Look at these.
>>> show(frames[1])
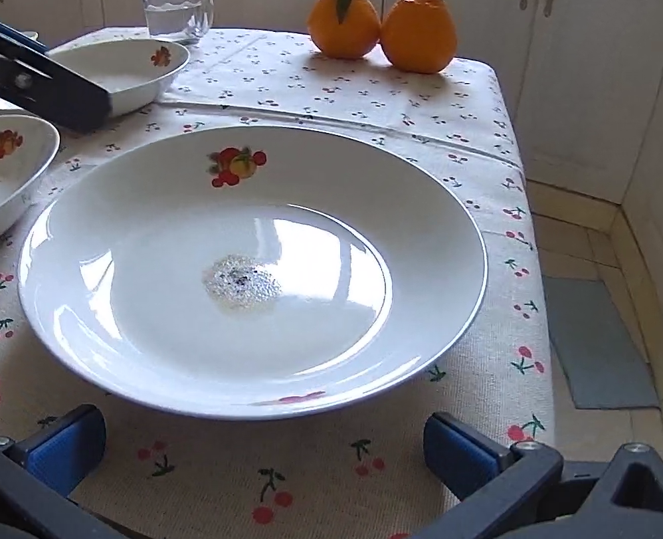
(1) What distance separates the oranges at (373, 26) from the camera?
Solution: Roughly 471 millimetres
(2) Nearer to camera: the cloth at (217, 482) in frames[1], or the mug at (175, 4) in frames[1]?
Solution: The cloth
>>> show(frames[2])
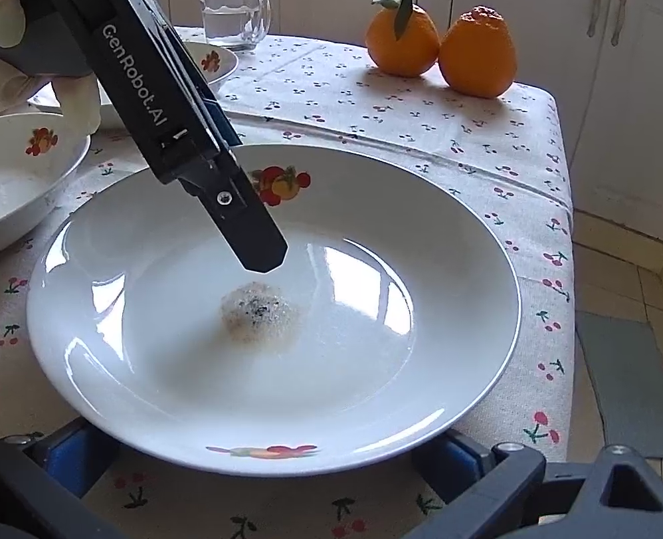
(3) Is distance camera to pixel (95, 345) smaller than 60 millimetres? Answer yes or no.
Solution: No
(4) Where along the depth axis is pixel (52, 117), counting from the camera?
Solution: Roughly 279 millimetres
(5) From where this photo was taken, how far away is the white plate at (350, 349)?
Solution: Roughly 161 millimetres
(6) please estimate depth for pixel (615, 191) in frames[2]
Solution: Roughly 1138 millimetres
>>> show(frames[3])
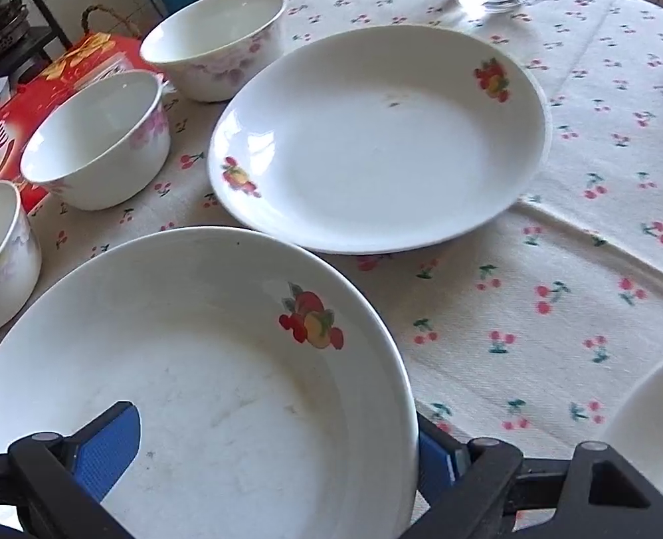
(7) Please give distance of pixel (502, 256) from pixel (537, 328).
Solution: Roughly 39 millimetres
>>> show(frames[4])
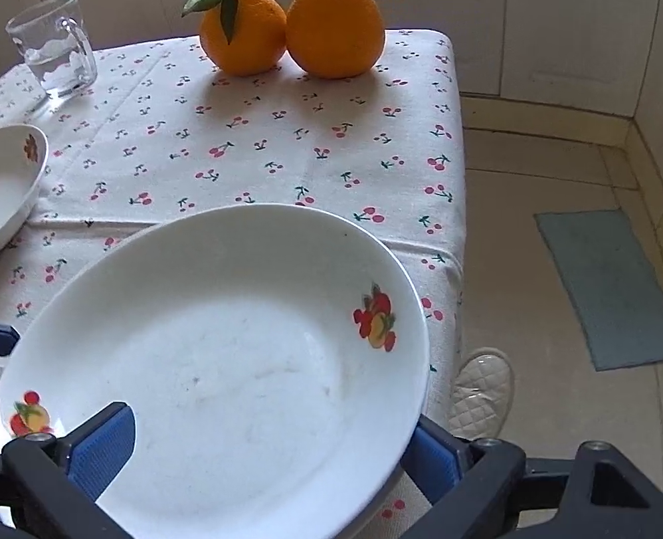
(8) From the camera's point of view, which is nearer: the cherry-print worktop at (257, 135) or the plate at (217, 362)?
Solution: The plate
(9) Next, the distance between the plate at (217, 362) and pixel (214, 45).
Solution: Roughly 289 millimetres
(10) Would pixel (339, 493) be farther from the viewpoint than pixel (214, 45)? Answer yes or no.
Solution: No
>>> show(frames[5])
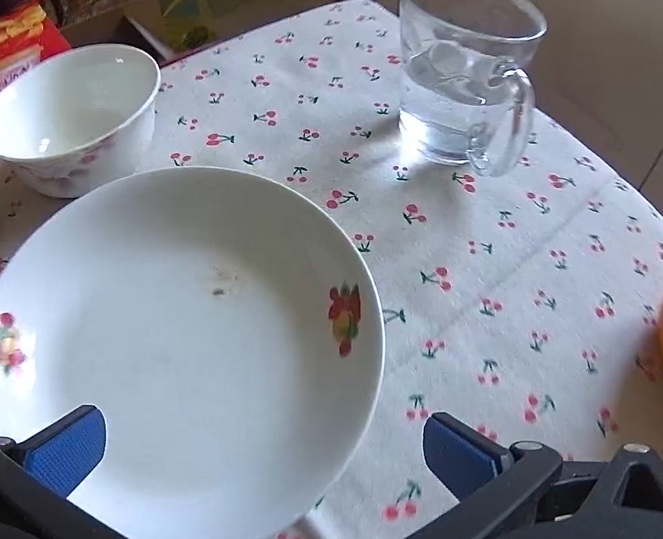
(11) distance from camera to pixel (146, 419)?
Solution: Roughly 197 millimetres
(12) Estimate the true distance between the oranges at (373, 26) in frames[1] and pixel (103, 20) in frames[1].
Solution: Roughly 1168 millimetres
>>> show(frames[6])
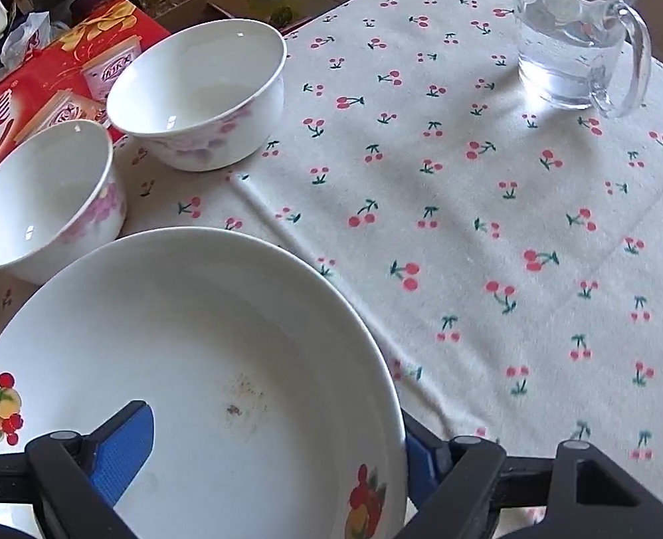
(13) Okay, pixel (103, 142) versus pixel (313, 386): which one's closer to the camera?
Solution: Pixel (313, 386)
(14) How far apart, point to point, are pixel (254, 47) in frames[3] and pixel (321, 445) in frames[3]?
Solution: Roughly 253 millimetres
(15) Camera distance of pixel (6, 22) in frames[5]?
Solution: Roughly 456 millimetres
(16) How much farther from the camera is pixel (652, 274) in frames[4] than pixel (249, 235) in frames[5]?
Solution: 644 millimetres
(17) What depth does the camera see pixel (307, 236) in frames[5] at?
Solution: Roughly 221 millimetres
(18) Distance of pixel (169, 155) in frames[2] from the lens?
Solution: Roughly 129 millimetres
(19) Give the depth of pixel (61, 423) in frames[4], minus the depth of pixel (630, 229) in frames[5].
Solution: -105 millimetres
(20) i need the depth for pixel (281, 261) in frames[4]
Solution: Roughly 203 millimetres
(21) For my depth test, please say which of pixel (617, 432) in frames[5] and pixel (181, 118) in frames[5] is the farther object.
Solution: Pixel (181, 118) in frames[5]
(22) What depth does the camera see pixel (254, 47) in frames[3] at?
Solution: Roughly 294 millimetres
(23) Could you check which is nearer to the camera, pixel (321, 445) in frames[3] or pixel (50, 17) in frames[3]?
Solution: Pixel (321, 445) in frames[3]
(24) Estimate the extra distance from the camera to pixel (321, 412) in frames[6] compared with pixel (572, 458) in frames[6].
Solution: Roughly 53 millimetres
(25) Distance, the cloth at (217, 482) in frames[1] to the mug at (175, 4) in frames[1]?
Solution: Roughly 524 millimetres
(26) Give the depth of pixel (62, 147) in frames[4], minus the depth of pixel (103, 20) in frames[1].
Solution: -878 millimetres
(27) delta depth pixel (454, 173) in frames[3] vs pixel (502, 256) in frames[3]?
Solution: Roughly 34 millimetres
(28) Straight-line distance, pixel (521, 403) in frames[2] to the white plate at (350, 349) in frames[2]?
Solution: Roughly 70 millimetres
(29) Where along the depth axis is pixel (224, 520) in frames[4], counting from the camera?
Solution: Roughly 139 millimetres
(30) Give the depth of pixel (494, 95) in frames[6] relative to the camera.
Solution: Roughly 281 millimetres
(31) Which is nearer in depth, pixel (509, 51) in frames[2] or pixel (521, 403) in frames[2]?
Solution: Pixel (521, 403) in frames[2]
